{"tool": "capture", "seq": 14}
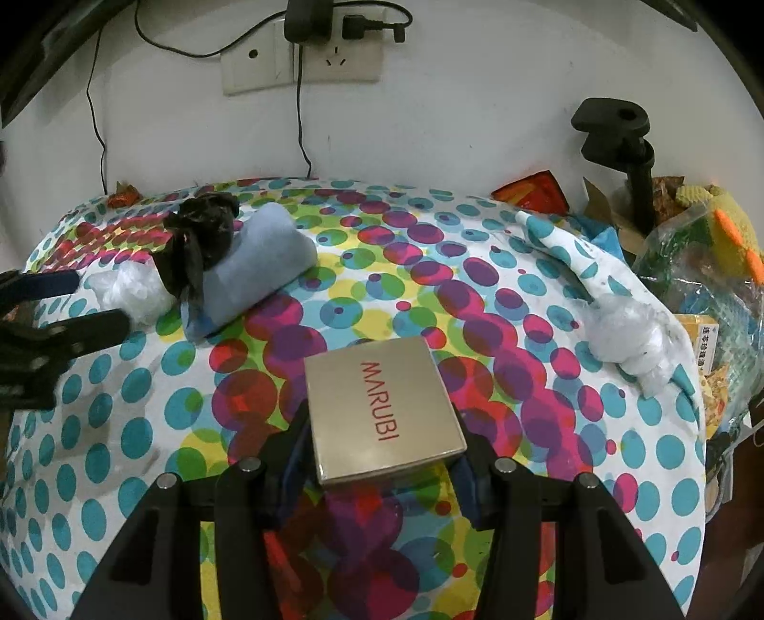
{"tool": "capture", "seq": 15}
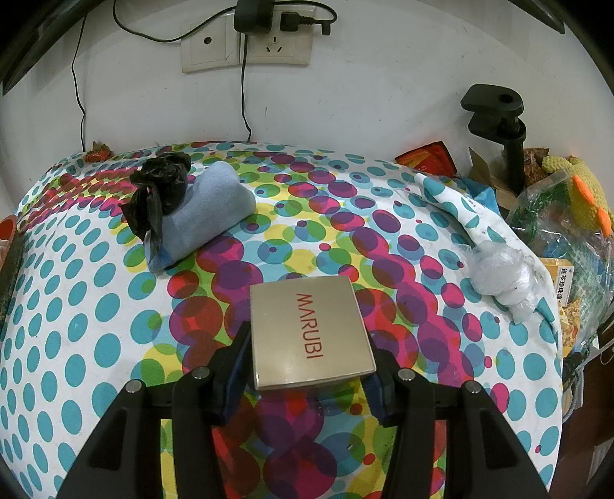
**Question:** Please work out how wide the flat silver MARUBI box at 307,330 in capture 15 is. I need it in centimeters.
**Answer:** 4 cm

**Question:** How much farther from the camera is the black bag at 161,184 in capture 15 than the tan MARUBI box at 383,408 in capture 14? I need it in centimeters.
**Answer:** 4 cm

